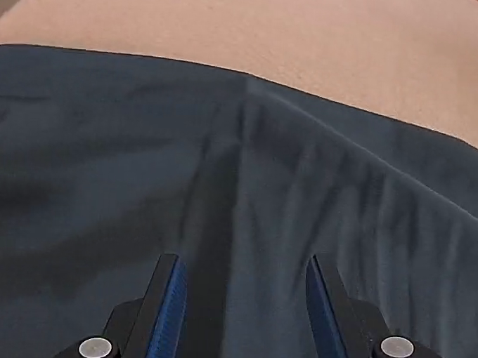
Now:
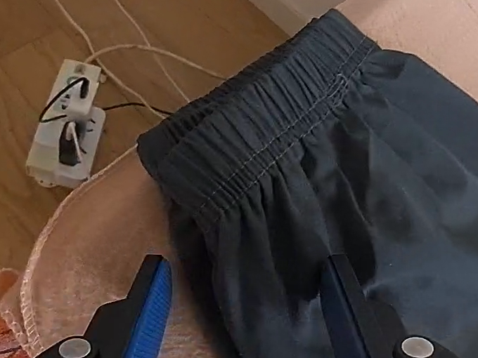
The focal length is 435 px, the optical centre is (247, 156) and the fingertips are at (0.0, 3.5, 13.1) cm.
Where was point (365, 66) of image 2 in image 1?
out of view
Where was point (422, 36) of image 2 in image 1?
[44, 14]
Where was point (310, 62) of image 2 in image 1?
out of view
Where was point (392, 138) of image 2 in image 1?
out of view
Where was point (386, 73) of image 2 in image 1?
out of view
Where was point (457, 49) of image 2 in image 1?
[88, 5]
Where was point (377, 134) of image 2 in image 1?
out of view
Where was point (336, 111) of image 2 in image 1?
out of view
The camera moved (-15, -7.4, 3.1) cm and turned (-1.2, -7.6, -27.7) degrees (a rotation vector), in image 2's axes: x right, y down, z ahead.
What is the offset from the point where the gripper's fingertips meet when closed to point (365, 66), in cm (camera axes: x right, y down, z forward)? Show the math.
Match in image 1: out of view, so can't triangulate
Depth ~ 15.2 cm
Right of the camera ~ 4.3 cm
Down from the camera ~ -3.3 cm
Offset = (right, down, depth) - fingertips = (4.3, -3.3, 15.2) - (0.0, 3.5, 13.1) = (4.3, -6.8, 2.1) cm
Between the fingers? no
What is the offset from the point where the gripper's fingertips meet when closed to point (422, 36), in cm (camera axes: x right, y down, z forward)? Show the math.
Match in image 1: (44, 14)
Lens distortion: too large to triangulate
Depth ~ 24.2 cm
Right of the camera ~ 10.7 cm
Down from the camera ~ -7.3 cm
Offset = (right, down, depth) - fingertips = (10.7, -7.3, 24.2) - (0.0, 3.5, 13.1) = (10.7, -10.8, 11.1) cm
Between the fingers? no
